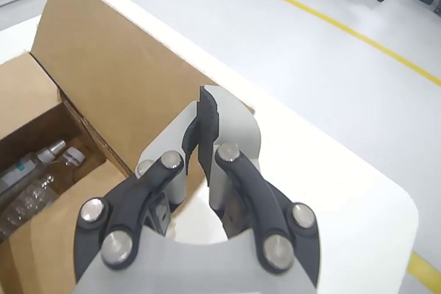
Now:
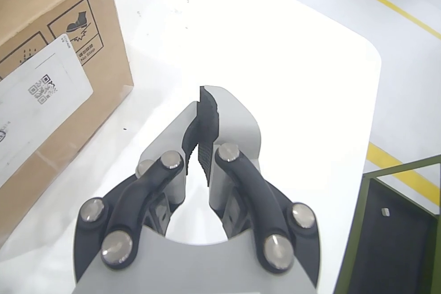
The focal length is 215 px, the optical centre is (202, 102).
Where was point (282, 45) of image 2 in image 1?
[311, 196]
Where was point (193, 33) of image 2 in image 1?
hidden
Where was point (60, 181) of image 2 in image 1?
out of view
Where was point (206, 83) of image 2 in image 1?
hidden
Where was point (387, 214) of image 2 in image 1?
out of view
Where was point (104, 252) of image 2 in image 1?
on the gripper
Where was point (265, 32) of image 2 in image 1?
[296, 178]
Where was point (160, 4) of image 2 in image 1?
hidden
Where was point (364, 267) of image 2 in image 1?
out of view
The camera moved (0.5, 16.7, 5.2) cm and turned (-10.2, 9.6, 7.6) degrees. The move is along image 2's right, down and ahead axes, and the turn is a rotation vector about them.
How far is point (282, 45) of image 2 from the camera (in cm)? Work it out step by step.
Same point in image 1: (311, 196)
Lens distortion: small
Without the rotation = (311, 196) rotated by (10.2, -9.6, -7.6) degrees = (272, 138)
Parallax in y = 138 - 45 = 93 px
Pixels from centre = 138 - 102 = 36 px
Depth = (focal length * move down - pixels from centre * move ahead) / parallax = (215 * 16.7 - 36 * 5.2) / 93 = (3590.5 - 187.2) / 93 = 3403.3 / 93 = 36.6 cm
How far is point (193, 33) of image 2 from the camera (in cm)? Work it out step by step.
Same point in image 1: hidden, so can't triangulate
Depth by eye ~ 34.5 cm
